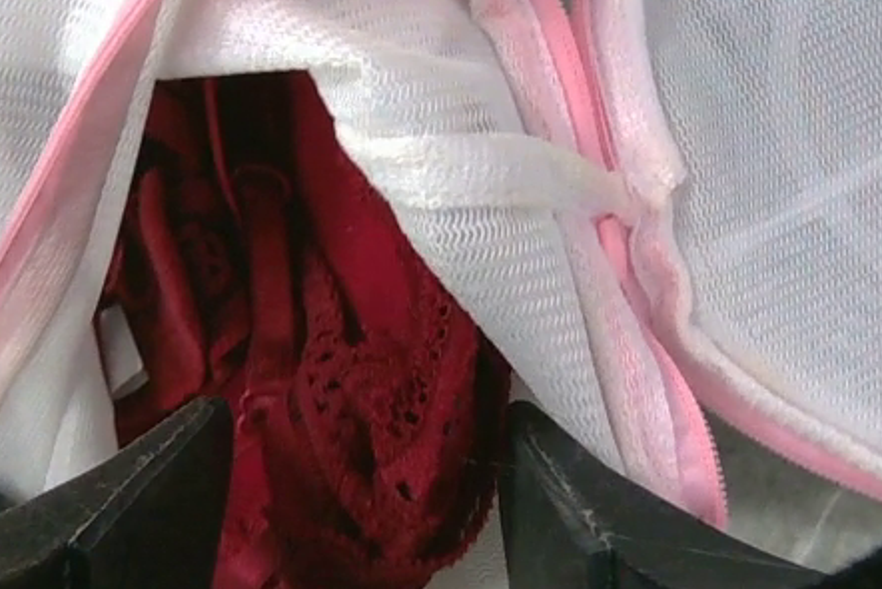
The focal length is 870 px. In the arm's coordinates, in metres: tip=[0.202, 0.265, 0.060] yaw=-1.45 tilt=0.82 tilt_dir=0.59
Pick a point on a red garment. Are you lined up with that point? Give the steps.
Red garment: at (296, 318)
Spot straight below the gripper: (363, 418)
Offset right in the image ≈ -0.012 m
Offset up in the image ≈ 0.017 m
Image right, in the arm's axes = (cos(yaw), sin(yaw)) = (cos(-1.45), sin(-1.45)) = (0.121, -0.993)
Image up, in the arm's axes = (-sin(yaw), cos(yaw)) = (0.993, 0.121)
Move = offset right × image right + offset up × image up = -0.012 × (0.121, -0.993) + 0.017 × (0.993, 0.121) = (0.015, 0.014) m
Target = tip + move = (0.202, 0.265) + (0.015, 0.014) = (0.217, 0.279) m
Distance to move = √(0.015² + 0.014²) = 0.021 m
Lined up (within 0.02 m)? 0.021 ≥ 0.02, so no
